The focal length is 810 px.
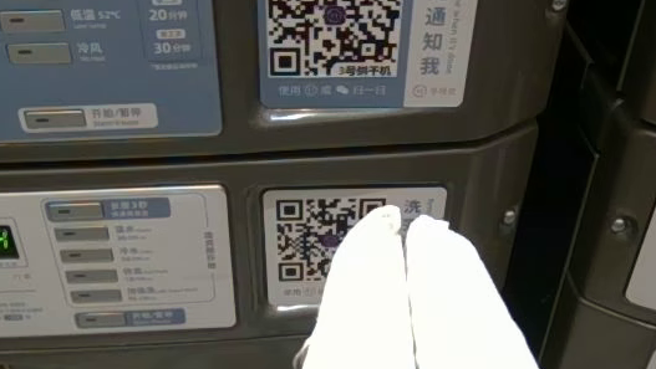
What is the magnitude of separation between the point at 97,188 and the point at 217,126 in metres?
0.07

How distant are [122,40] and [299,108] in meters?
0.09

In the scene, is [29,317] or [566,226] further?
[566,226]

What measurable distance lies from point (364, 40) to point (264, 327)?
0.637ft

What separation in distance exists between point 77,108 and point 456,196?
0.20 meters

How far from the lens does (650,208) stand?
1.558ft

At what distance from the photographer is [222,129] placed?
40.8 cm

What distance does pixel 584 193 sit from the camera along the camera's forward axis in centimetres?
51.2

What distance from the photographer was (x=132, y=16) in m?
0.37

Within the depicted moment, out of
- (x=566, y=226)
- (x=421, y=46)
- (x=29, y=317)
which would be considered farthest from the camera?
(x=566, y=226)

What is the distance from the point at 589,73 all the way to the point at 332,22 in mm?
179

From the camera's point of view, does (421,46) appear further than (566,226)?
No

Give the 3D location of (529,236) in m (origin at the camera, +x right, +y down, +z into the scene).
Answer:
(0.139, 0.036, 0.561)

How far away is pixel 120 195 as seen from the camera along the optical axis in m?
0.42

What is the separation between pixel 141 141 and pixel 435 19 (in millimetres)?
152

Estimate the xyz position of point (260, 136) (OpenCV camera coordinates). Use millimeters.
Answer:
(-33, -23, 413)

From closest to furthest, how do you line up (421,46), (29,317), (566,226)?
(421,46)
(29,317)
(566,226)

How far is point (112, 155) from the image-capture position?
0.41m

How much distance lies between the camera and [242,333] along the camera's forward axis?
0.50 m

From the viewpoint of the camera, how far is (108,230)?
435 millimetres

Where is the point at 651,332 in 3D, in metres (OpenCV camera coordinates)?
(0.210, 0.096, 0.519)

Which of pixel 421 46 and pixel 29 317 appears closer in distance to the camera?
pixel 421 46

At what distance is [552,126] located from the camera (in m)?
0.52
